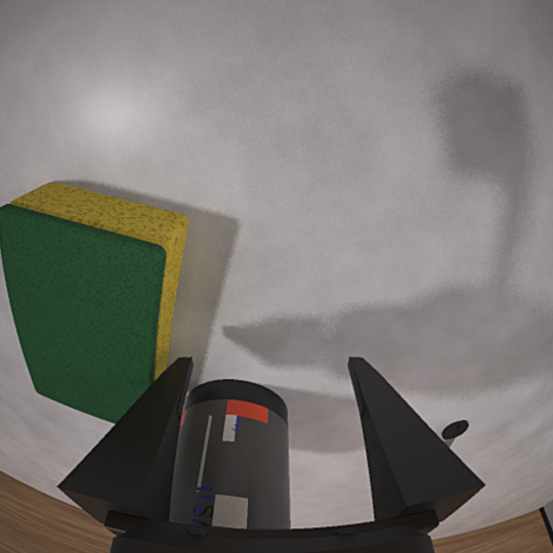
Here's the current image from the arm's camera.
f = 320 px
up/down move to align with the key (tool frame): 113 millimetres down
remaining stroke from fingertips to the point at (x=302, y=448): 25 millimetres
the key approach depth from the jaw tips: 20 millimetres
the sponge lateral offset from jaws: 63 millimetres left
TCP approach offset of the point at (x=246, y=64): 24 millimetres
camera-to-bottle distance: 129 millimetres
